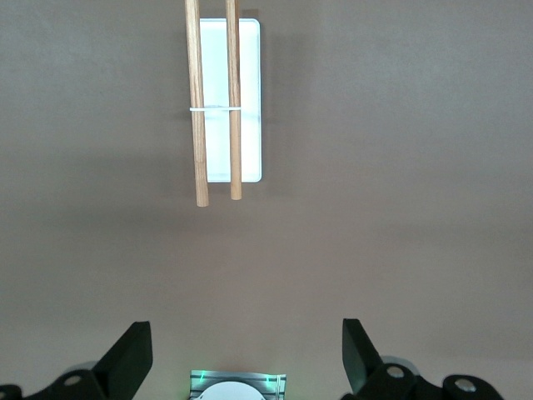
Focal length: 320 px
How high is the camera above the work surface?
Roughly 52.0 cm
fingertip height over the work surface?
Roughly 38.1 cm
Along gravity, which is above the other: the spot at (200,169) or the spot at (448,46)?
The spot at (200,169)
